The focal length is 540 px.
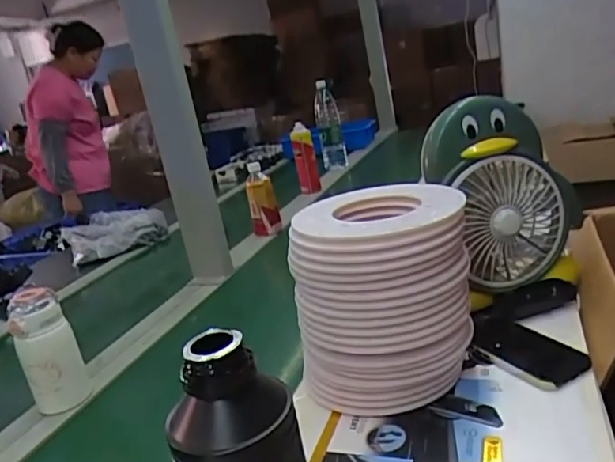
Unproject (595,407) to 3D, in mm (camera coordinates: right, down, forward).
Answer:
(297, 181, 552)

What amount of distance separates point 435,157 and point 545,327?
0.280 m

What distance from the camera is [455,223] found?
0.548m

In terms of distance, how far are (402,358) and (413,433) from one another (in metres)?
0.081

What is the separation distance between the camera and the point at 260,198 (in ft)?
4.486

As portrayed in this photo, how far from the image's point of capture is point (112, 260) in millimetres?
1419

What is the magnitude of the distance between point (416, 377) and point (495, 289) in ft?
0.829

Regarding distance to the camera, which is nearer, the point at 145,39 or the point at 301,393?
the point at 301,393

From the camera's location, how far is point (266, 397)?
355 millimetres

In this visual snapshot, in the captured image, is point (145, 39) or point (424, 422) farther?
point (145, 39)

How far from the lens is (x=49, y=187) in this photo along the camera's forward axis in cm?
266.5

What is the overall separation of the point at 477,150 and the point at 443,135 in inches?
2.07

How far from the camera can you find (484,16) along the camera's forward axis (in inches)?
104.20

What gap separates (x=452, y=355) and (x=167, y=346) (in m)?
0.508

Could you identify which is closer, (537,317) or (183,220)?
(537,317)

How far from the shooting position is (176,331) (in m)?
0.923

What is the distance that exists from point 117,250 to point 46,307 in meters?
0.749

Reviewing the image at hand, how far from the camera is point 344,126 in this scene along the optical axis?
224.9 cm

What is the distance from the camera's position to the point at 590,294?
0.758 m

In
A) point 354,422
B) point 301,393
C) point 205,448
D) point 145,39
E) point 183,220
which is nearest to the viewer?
point 205,448

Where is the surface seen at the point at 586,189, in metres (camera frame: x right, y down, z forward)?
(0.983, -0.146, 1.886)

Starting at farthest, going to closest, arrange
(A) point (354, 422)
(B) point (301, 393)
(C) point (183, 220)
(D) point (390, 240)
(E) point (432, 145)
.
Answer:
(C) point (183, 220), (E) point (432, 145), (B) point (301, 393), (A) point (354, 422), (D) point (390, 240)

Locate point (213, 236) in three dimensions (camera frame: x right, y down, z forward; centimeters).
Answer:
(-22.1, 1.4, 125.3)
